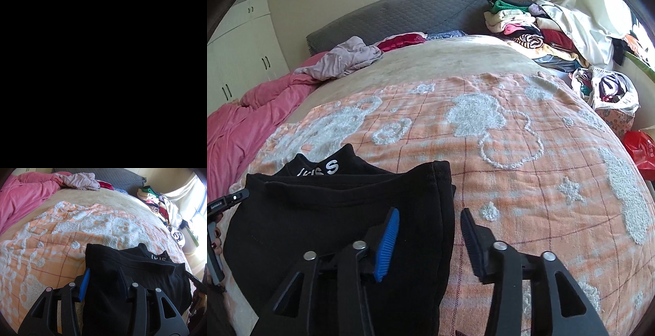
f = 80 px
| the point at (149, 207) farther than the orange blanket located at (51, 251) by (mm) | 823 |
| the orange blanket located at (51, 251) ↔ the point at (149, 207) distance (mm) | 1340 |
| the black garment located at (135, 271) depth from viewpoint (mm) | 148 |
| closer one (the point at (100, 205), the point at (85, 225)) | point at (85, 225) |
